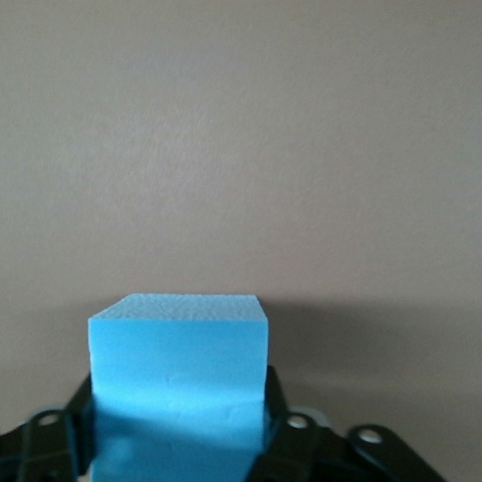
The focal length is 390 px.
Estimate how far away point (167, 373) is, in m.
0.127
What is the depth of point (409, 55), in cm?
17.6
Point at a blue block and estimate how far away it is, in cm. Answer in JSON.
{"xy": [180, 360], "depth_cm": 12.6}
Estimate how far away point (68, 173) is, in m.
0.184
